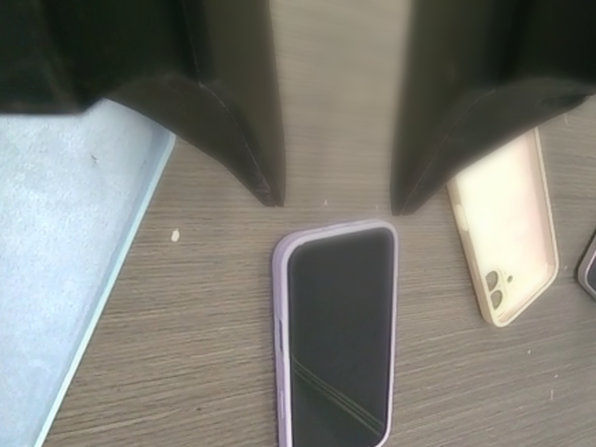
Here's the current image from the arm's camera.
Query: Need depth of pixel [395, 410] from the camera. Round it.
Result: 35 cm
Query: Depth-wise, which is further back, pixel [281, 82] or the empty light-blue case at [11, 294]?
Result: pixel [281, 82]
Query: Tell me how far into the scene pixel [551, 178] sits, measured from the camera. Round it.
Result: 37 cm
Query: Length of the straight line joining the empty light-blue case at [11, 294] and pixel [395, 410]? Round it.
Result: 24 cm
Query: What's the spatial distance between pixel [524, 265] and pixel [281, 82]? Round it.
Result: 23 cm
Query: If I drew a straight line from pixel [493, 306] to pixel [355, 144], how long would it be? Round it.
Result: 18 cm
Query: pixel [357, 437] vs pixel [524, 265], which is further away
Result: pixel [524, 265]
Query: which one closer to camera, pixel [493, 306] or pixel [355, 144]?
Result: pixel [355, 144]
